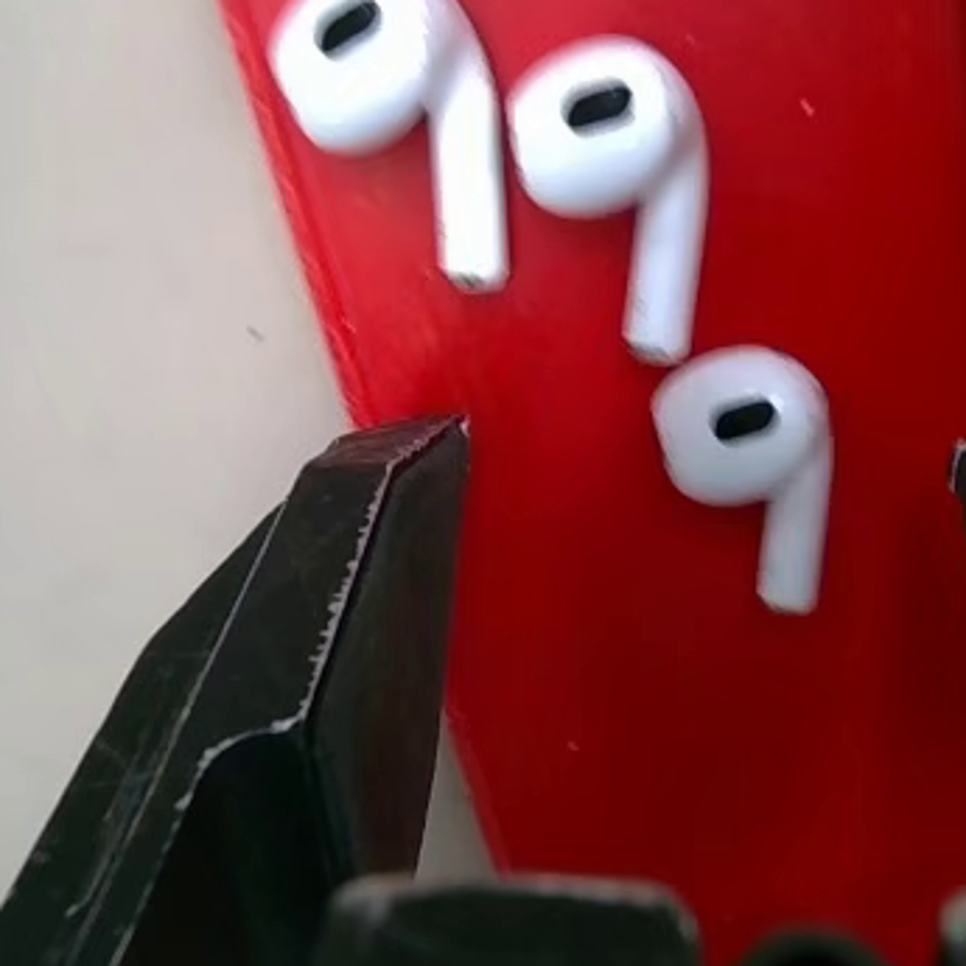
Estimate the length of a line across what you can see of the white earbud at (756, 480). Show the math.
Real size ≈ 1.6 cm
Edges: (673, 480), (830, 480)
Size in pixels = 830 − 673 = 157 px
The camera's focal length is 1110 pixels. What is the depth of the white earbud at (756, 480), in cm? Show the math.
Distance = focal length × real size / size in pixels = 1110 × 1.6 / 157 = 11.3 cm
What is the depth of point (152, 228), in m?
0.103
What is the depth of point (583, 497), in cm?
11.2
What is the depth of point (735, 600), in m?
0.114
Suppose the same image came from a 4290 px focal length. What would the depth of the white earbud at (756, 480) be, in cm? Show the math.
Distance = focal length × real size / size in pixels = 4290 × 1.6 / 157 = 43.7 cm
